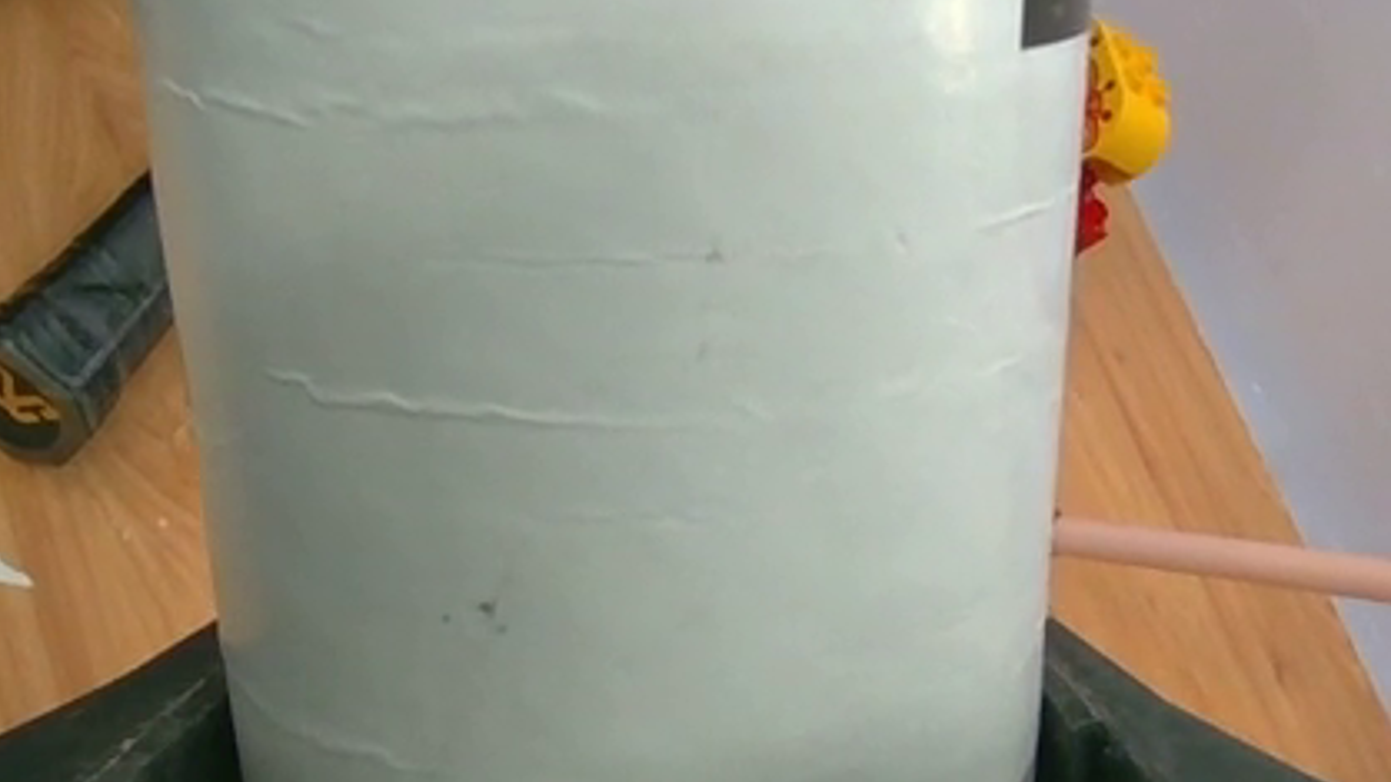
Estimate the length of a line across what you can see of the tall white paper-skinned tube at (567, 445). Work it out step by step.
Actual size ≈ 5.2 cm
Opposite edges: (204, 445), (1056, 445)
Size in the image = 1056 - 204 = 852 px
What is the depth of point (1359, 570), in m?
0.428
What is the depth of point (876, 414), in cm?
7.8
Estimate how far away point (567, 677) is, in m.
0.079
